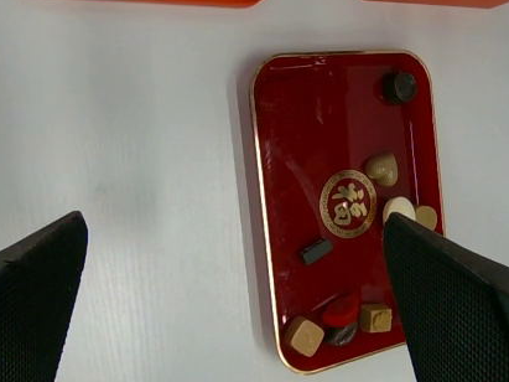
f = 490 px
### Suppose the image is cut in two down the middle and only the left piece is saved. Is the brown block at x=374, y=315 in the saved piece?
No

### Shifting the gripper to the camera's right: is that moving closer to the brown block at x=374, y=315?
Yes

